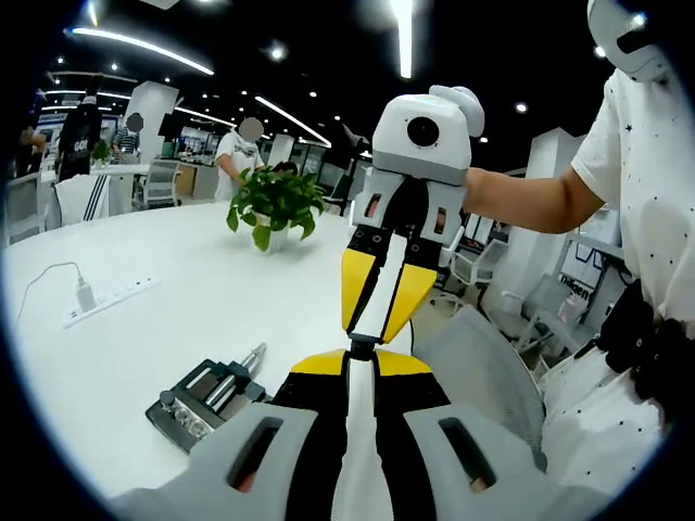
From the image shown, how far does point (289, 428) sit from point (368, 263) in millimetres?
103

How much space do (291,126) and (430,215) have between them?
249.82 inches

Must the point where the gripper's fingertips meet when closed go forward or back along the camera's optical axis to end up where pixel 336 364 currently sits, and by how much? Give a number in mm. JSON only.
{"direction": "back", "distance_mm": 23}

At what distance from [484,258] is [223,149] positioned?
2.569m

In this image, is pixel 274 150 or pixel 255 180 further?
pixel 274 150

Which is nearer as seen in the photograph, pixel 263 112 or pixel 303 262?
pixel 303 262

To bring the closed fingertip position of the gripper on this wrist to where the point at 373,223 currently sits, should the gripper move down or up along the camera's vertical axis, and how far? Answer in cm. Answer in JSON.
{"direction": "up", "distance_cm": 7.9}

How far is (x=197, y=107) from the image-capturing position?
159.80 inches

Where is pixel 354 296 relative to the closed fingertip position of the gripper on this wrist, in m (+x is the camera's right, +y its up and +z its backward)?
(-0.005, 0.034, -0.014)

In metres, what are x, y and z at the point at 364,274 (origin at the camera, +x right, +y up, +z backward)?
(0.005, -0.012, -0.136)

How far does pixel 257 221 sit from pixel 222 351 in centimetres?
47.7

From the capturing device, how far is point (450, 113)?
12.4cm

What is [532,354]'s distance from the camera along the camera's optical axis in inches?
51.14

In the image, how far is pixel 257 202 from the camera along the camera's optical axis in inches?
26.74

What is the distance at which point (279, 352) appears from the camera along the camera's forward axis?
36.0cm

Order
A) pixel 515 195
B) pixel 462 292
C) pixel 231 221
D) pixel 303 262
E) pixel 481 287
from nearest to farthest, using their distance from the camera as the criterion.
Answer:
pixel 515 195 → pixel 231 221 → pixel 303 262 → pixel 481 287 → pixel 462 292

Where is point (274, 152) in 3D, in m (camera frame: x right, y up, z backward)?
(-2.174, 2.671, -5.395)

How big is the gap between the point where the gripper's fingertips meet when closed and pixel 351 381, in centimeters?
27.9

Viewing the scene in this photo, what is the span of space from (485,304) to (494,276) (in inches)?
13.40

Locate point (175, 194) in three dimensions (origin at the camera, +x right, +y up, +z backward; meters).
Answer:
(-2.498, 0.807, -2.366)

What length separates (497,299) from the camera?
84.18 inches

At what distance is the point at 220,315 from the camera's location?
0.389 m

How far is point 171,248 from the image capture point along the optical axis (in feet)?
1.788

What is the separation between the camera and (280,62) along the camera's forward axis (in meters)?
2.781

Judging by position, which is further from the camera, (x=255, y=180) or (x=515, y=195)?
(x=255, y=180)

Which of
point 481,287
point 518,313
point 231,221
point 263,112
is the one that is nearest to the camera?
point 231,221

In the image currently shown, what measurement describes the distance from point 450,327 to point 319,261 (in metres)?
0.552
